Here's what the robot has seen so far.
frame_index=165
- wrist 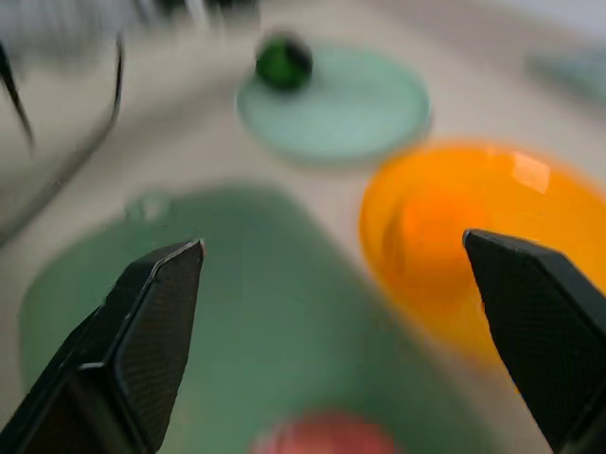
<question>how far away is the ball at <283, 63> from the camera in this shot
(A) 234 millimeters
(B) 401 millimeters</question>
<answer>(B)</answer>
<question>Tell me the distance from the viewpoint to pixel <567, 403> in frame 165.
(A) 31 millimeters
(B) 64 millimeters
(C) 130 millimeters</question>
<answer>(B)</answer>
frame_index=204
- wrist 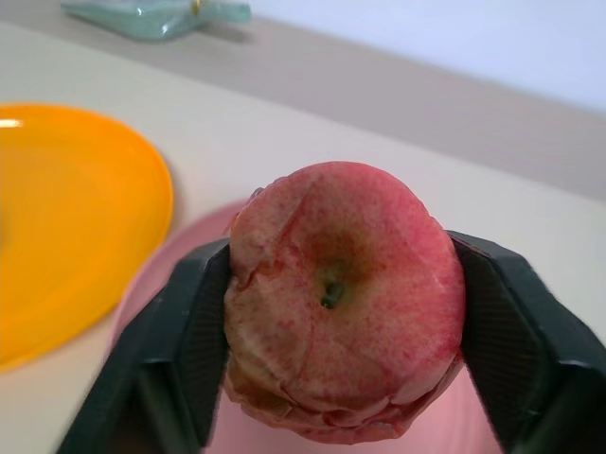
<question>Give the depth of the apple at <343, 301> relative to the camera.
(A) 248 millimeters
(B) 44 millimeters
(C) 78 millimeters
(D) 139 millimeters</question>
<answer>(C)</answer>
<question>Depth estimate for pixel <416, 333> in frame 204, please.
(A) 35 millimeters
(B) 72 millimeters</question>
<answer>(B)</answer>
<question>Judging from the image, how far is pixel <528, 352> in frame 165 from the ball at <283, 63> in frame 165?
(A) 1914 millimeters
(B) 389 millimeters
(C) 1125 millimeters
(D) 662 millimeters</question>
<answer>(B)</answer>
